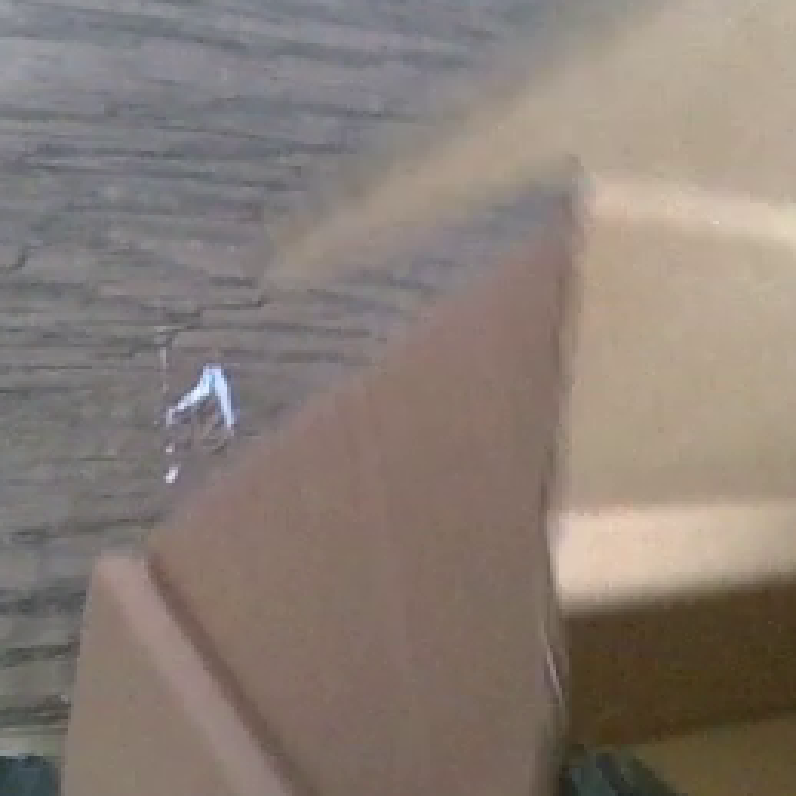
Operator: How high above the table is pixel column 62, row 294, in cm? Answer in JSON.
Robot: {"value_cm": 0.0}
